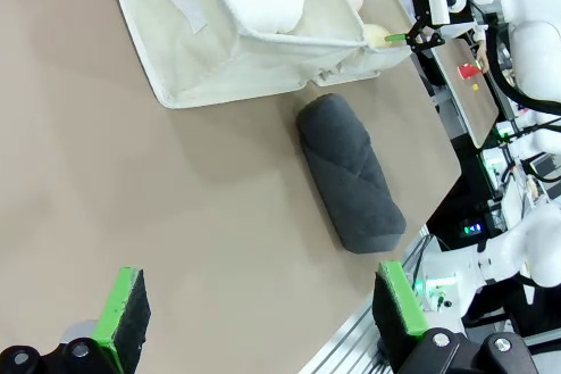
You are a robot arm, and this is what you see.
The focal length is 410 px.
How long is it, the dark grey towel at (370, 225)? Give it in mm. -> about 211 mm
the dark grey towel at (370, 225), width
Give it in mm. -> about 89 mm
